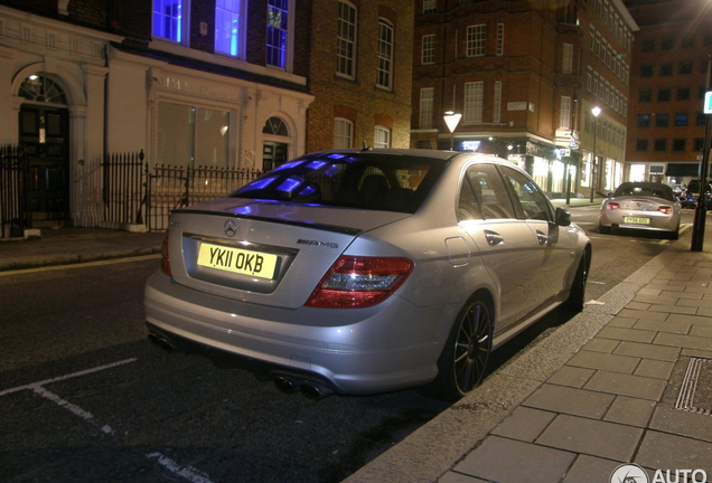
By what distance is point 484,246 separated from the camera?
382 centimetres

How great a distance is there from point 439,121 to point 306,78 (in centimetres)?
2331

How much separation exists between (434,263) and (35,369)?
9.30 ft

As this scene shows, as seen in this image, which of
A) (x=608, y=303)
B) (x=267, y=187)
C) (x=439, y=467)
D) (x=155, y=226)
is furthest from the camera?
(x=155, y=226)

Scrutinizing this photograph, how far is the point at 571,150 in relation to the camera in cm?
4347

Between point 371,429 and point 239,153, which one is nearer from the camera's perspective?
point 371,429

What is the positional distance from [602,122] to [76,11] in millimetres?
50283

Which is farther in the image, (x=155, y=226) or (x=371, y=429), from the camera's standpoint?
(x=155, y=226)

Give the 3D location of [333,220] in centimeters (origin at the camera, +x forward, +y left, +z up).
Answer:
(321, 12, 11)

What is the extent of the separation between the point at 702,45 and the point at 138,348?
260 ft

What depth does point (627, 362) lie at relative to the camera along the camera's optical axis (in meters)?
4.30

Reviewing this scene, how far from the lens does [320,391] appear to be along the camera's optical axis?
2982 mm

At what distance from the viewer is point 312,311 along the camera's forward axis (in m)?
3.00

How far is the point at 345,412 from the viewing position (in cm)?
364

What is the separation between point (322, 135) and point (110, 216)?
26.3ft

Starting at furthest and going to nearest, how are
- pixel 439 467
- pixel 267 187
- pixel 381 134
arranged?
pixel 381 134, pixel 267 187, pixel 439 467

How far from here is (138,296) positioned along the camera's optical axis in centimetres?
646

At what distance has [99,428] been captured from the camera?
3.16 m

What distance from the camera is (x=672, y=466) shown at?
2711 millimetres

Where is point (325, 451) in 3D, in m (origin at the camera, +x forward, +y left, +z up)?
(3.05, 0.16, -1.08)

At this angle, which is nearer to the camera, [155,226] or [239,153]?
[155,226]

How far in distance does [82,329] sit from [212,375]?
171 cm

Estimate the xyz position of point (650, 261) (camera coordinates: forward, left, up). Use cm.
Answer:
(1047, -521, -35)
